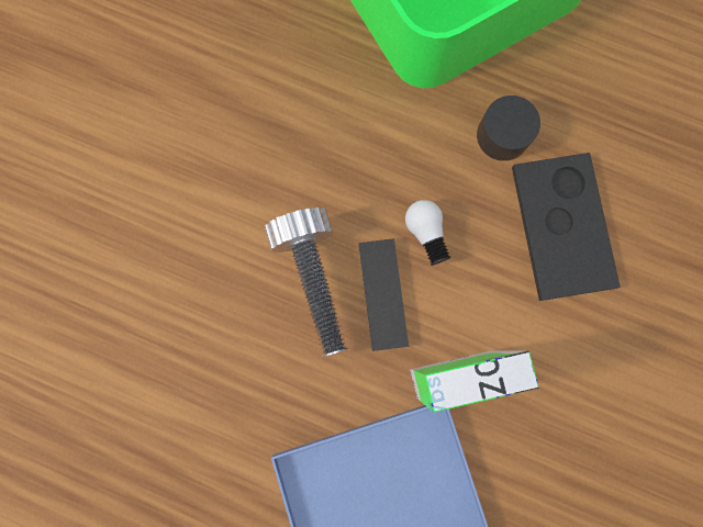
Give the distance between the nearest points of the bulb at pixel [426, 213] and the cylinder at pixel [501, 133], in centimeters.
6.1
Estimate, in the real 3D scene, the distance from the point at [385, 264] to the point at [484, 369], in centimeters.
13.1
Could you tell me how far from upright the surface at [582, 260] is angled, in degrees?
90
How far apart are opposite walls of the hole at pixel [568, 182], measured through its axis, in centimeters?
2.6
